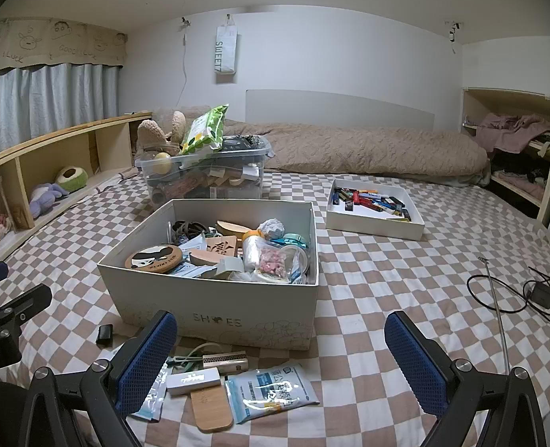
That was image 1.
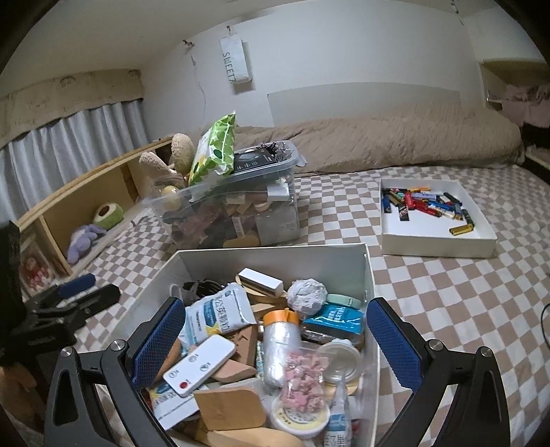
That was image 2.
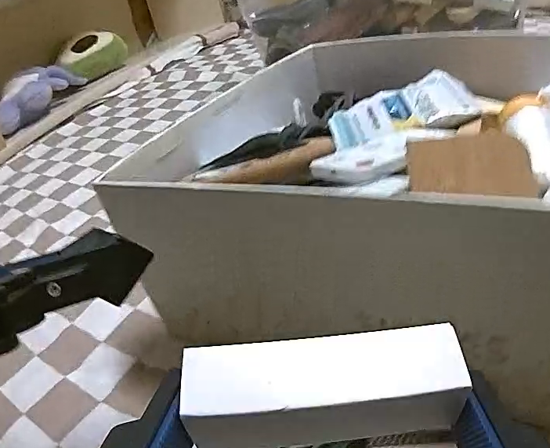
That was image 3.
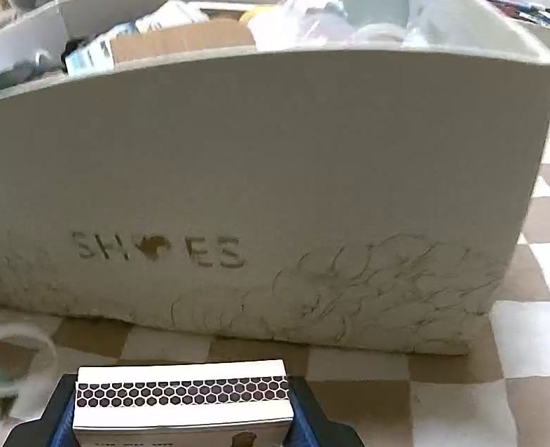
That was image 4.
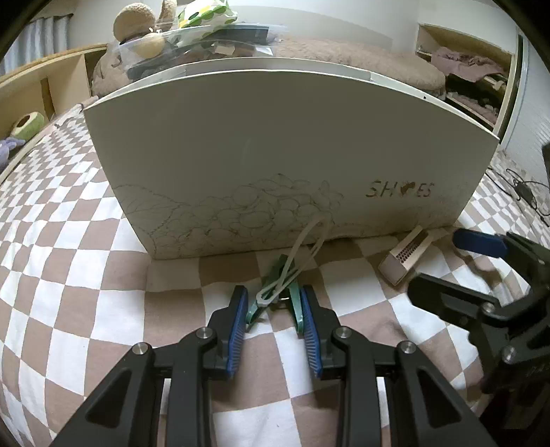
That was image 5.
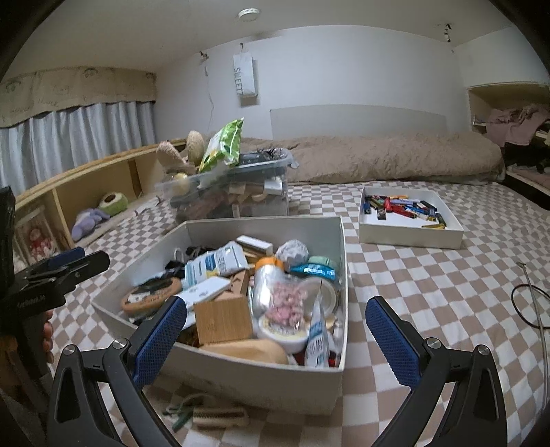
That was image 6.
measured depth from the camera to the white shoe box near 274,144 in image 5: 3.7 inches
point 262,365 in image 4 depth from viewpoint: 4.3 inches
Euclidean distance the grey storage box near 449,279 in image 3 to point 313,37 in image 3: 18.1 inches
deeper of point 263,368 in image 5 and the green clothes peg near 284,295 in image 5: The green clothes peg near 284,295 in image 5
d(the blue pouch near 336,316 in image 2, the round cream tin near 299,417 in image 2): 4.7 inches
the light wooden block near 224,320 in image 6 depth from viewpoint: 7.3 inches
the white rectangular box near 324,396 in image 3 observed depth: 3.7 inches
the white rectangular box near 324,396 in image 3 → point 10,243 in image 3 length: 18.7 inches
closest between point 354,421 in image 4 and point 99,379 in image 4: Point 99,379 in image 4
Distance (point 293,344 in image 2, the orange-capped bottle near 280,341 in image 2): 0.5 inches
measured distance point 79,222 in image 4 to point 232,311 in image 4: 2.5 inches
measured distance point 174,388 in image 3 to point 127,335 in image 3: 8.9 inches
